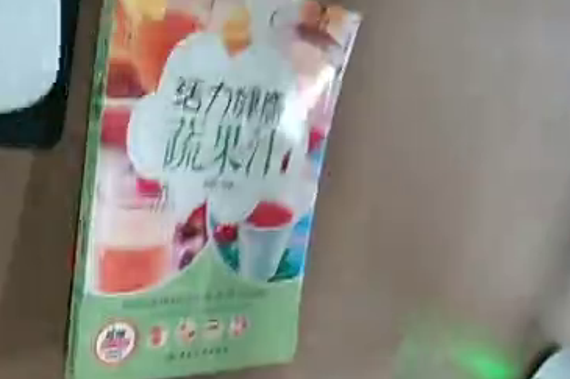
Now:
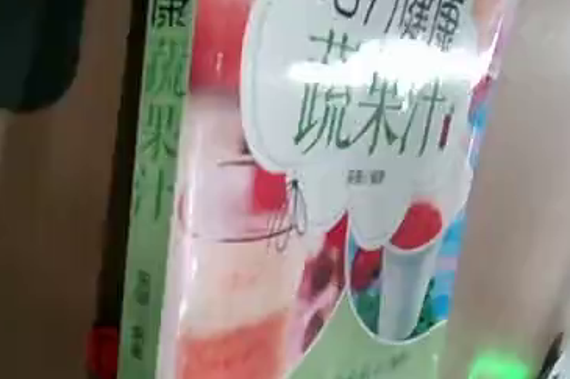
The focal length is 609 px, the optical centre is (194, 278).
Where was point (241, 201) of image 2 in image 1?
[133, 191]
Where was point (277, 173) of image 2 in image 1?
[153, 180]
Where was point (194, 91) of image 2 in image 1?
[104, 144]
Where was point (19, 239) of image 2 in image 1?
[37, 201]
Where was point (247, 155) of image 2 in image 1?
[135, 171]
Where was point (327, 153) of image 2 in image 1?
[186, 172]
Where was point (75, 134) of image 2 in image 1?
[62, 161]
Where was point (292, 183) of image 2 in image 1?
[164, 185]
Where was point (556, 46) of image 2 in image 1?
[440, 108]
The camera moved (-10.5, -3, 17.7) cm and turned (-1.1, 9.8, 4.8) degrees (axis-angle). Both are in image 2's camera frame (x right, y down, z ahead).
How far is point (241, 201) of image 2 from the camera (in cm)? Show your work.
Match in image 1: (133, 191)
Lens distortion: small
Corrected for the turn = (133, 191) rotated by (1.1, -9.8, -4.8) degrees = (17, 186)
Shift in x = 17 - 241 = -224 px
Pixels from centre = 17 - 194 = -177 px
Depth = (focal length · move right - pixels from centre · move ahead) / shift = (609 · (-10.5) - (-177) · 17.7) / (-224) = (-6394.5 - (-3132.9)) / (-224) = -3261.6 / (-224) = 14.6 cm
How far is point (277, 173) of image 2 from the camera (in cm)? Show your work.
Match in image 1: (153, 180)
Lens distortion: small
Corrected for the turn = (153, 180) rotated by (1.1, -9.8, -4.8) degrees = (37, 173)
Shift in x = 37 - 277 = -240 px
Pixels from centre = 37 - 194 = -157 px
Depth = (focal length · move right - pixels from centre · move ahead) / shift = (609 · (-10.5) - (-157) · 17.7) / (-240) = (-6394.5 - (-2778.9)) / (-240) = -3615.6 / (-240) = 15.1 cm
